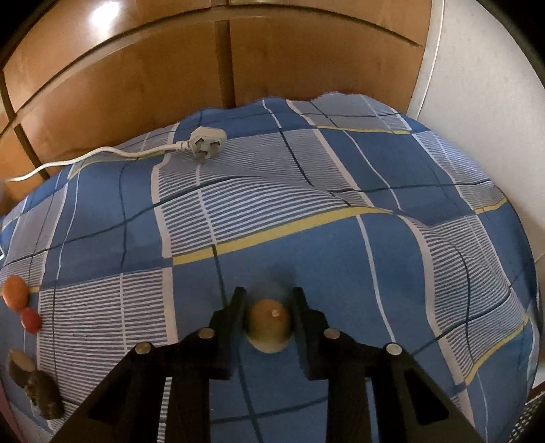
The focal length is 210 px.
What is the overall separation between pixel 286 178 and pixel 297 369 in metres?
0.148

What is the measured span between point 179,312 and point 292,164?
0.160 metres

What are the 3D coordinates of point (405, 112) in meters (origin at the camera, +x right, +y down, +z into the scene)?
(0.318, -0.288, 0.339)

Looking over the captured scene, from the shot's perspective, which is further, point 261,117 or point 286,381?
point 261,117

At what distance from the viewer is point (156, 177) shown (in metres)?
0.150

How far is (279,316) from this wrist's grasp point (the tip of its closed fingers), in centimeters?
3.4

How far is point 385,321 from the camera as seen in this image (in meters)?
0.114

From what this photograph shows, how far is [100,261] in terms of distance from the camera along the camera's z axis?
136 mm

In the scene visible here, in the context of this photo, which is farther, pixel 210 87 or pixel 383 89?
pixel 383 89

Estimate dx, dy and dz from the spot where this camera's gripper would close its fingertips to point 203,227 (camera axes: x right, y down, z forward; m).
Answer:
(-0.046, -0.044, 0.011)

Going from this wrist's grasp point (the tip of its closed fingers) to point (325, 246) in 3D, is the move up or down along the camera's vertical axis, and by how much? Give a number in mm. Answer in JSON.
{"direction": "up", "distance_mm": 31}

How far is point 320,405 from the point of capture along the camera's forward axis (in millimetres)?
88

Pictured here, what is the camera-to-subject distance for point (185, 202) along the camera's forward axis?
14.0 cm

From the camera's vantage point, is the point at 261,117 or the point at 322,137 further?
the point at 261,117

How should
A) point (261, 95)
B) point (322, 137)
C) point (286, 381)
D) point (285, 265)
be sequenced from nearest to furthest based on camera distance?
1. point (286, 381)
2. point (285, 265)
3. point (322, 137)
4. point (261, 95)

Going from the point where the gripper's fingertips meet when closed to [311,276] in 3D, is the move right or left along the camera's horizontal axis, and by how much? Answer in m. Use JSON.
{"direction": "right", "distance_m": 0.026}

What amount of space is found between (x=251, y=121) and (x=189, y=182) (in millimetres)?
148

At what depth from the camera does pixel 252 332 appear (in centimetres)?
9.7

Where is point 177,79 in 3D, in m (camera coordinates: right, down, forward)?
(-0.126, -0.220, 0.210)

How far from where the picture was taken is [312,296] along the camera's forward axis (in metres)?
0.123

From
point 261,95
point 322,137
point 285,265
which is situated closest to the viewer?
point 285,265

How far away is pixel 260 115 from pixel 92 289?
0.276 m

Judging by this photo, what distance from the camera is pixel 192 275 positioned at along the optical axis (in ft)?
0.434

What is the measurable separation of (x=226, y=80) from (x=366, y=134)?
21.0 centimetres

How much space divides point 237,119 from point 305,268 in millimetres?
221

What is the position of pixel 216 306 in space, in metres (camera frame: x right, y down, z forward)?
(-0.031, 0.042, 0.122)

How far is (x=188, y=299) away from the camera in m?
0.123
